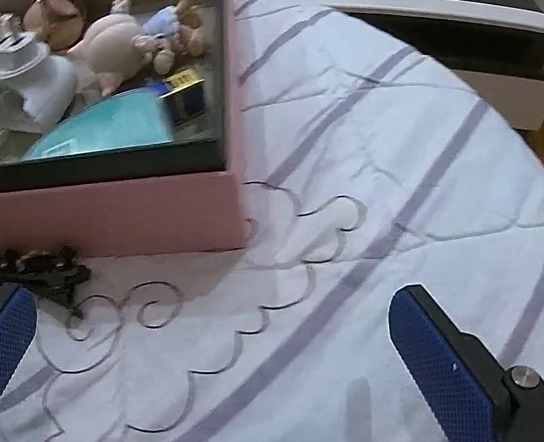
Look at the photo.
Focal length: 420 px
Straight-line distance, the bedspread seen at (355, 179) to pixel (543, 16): 41.0 inches.
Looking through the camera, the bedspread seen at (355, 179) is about 7.3 inches away.
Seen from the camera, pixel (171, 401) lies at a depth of 5.4 inches.
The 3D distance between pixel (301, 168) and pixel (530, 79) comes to 40.5 inches.
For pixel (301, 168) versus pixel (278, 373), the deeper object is pixel (301, 168).
